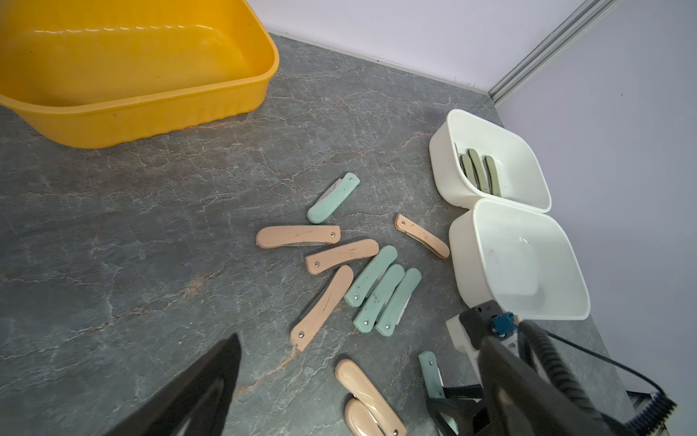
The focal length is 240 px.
> What is the Euclidean distance between the surface at (265, 248) and the surface at (592, 399), in m? Just the number.
0.582
> What is the Euclidean distance between the surface at (630, 166) and the surface at (408, 298), in m? Just the number.
0.556
> What is the Euclidean distance between the surface at (359, 130) and the surface at (566, 154), in m? Just the number.
0.530
> Which lies at the greater depth: the surface at (265, 248) or the surface at (359, 130)?
surface at (359, 130)
